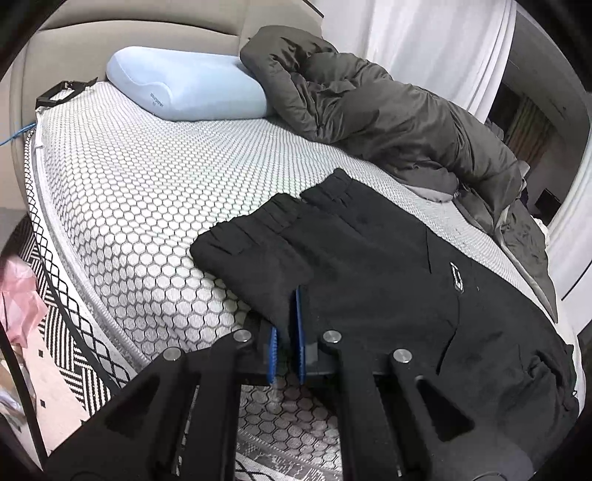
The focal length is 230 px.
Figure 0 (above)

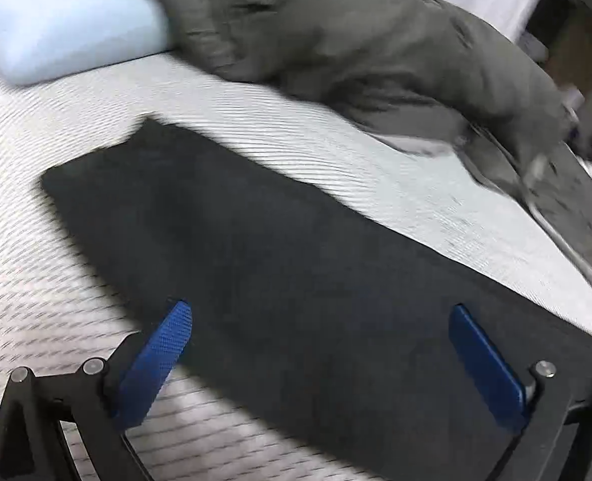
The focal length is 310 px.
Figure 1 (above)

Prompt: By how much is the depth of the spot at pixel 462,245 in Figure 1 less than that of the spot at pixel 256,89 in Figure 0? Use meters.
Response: 0.080 m

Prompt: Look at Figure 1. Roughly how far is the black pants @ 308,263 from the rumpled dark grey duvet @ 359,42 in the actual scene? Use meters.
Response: ~0.407 m

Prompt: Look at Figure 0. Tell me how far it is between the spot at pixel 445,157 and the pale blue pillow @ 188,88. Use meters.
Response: ~0.744 m

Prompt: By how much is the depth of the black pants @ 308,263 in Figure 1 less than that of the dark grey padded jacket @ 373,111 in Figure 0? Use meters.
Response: 0.235 m

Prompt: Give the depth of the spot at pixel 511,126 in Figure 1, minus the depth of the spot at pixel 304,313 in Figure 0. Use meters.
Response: 0.530 m

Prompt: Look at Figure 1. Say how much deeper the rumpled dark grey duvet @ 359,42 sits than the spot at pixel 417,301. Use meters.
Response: ~0.159 m

